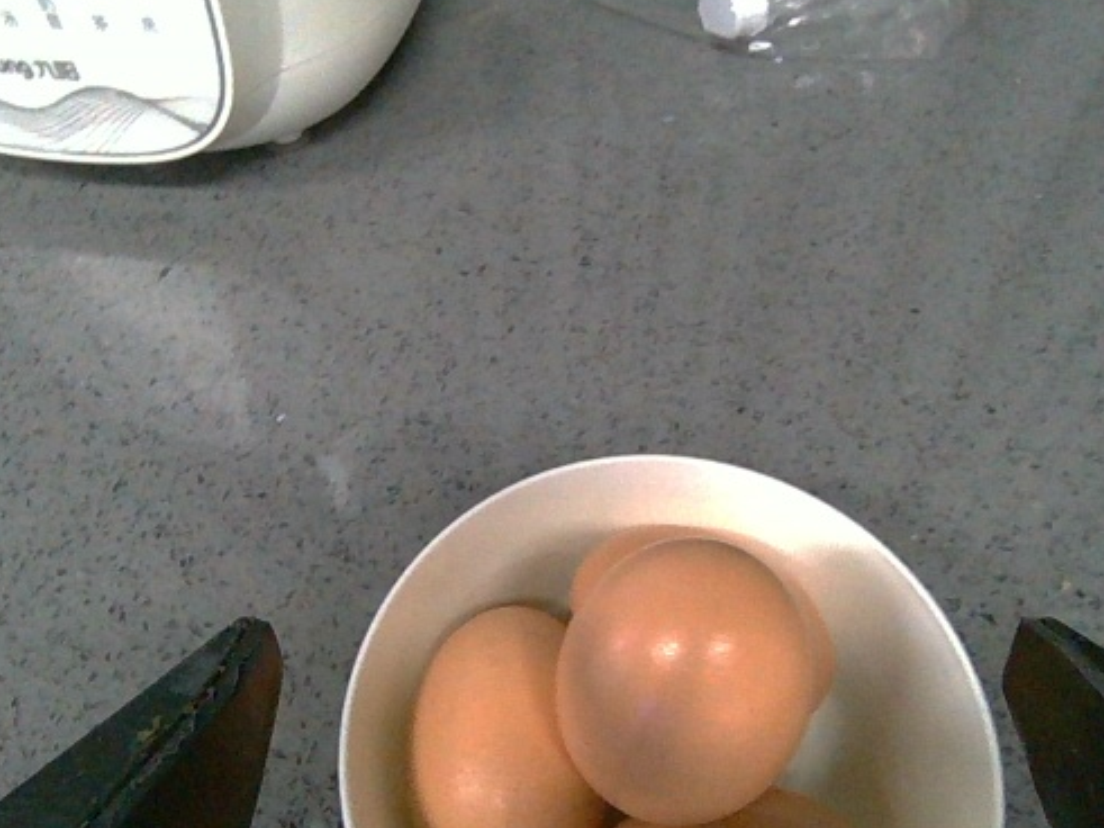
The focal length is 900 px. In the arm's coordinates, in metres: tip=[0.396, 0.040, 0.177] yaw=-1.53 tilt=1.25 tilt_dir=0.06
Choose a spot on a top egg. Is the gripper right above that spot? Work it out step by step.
Top egg: pixel (691, 680)
Spot straight below the gripper: (616, 816)
Error right in the picture ≈ 0.011 m
Error up in the picture ≈ 0.012 m
Picture right, in the arm's axes = (cos(yaw), sin(yaw)) = (cos(-1.53), sin(-1.53)) = (0.041, -0.999)
Picture up, in the arm's axes = (-sin(yaw), cos(yaw)) = (0.999, 0.041)
Move = error right × picture right + error up × picture up = 0.011 × (0.041, -0.999) + 0.012 × (0.999, 0.041) = (0.012, -0.010) m
New position = tip + move = (0.396, 0.040) + (0.012, -0.010) = (0.408, 0.030) m
Length of the move = √(0.012² + (-0.010)²) = 0.016 m
Lined up (within 0.02 m)? 0.016 < 0.02, so yes
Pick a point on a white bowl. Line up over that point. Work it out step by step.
White bowl: pixel (943, 734)
Spot straight below the gripper: (616, 816)
Error right in the picture ≈ 0.061 m
Error up in the picture ≈ 0.020 m
Picture right, in the arm's axes = (cos(yaw), sin(yaw)) = (cos(-1.53), sin(-1.53)) = (0.041, -0.999)
Picture up, in the arm's axes = (-sin(yaw), cos(yaw)) = (0.999, 0.041)
Move = error right × picture right + error up × picture up = 0.061 × (0.041, -0.999) + 0.020 × (0.999, 0.041) = (0.022, -0.060) m
New position = tip + move = (0.396, 0.040) + (0.022, -0.060) = (0.418, -0.020) m
Length of the move = √(0.022² + (-0.060)²) = 0.064 m
Already lined up (within 0.02 m)? 0.064 ≥ 0.02, so no
